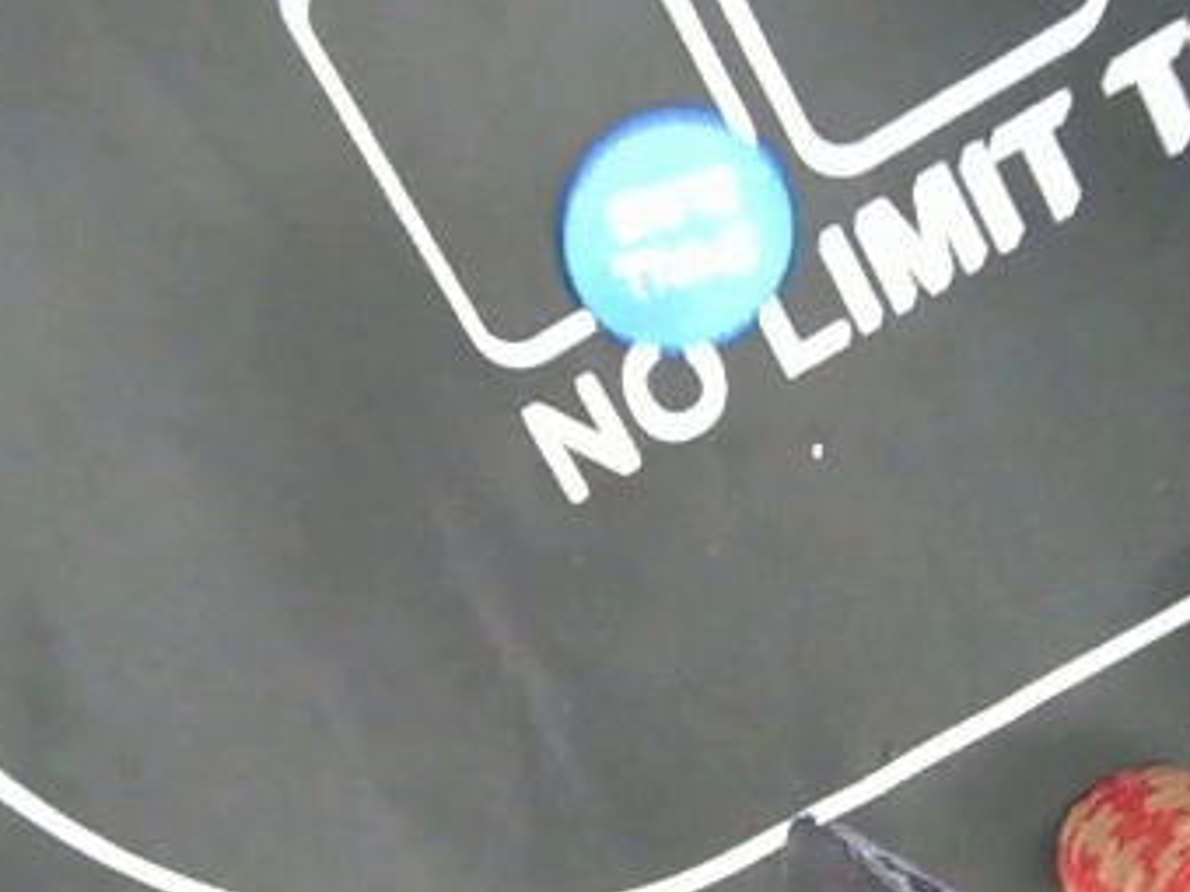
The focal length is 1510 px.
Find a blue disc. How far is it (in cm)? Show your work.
Position in the image: (677, 208)
Opposite edges: (605, 329), (742, 138)
Apparent size = sqrt((742 - 605)^2 + (329 - 138)^2) = 235 px
Actual size: about 4.8 cm
Distance = focal length * actual size / apparent size = 1510 * 4.8 / 235 = 30.8 cm
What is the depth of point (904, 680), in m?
0.343
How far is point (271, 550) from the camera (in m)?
0.334
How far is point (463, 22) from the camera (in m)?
0.308
